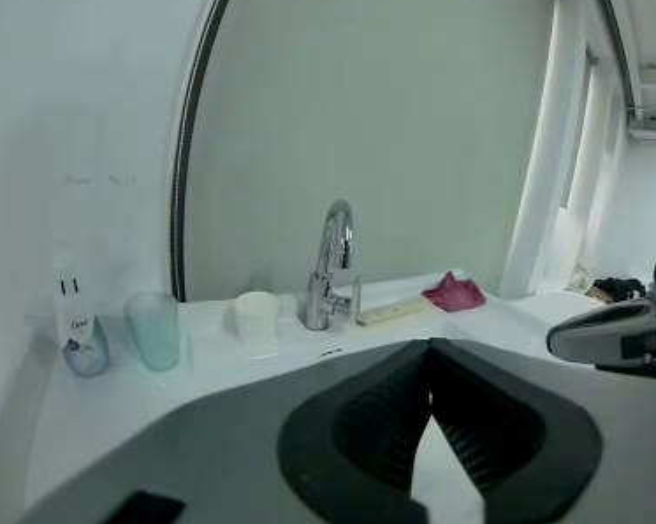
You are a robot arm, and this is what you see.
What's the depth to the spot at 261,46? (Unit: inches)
19.1

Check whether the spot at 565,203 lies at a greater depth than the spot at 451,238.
yes

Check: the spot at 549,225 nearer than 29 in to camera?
no

